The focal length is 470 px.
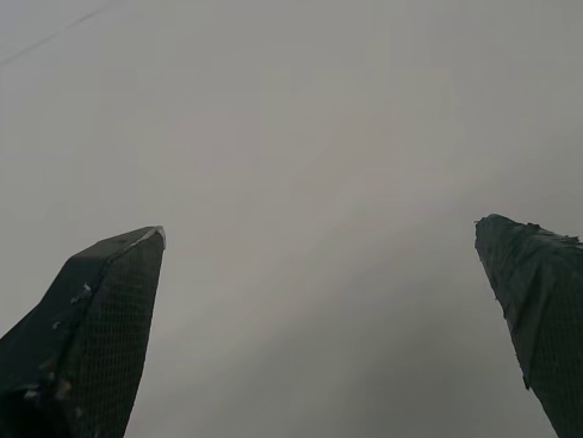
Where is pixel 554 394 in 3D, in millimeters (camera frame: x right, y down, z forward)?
(43, 29, 77)

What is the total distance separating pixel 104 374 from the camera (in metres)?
0.069

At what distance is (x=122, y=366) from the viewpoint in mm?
76

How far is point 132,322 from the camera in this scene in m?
0.082

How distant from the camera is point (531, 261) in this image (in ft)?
0.269

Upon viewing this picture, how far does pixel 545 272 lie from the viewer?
0.077 meters

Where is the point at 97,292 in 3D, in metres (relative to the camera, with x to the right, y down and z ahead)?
(-0.028, 0.011, 0.067)

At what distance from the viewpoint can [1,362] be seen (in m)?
0.059

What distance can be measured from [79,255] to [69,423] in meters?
0.026

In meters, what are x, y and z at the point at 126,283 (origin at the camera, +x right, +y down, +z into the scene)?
(-0.028, 0.011, 0.079)

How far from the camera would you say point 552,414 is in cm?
7.8

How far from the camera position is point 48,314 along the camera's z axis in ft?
0.211

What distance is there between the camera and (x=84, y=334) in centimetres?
6.3
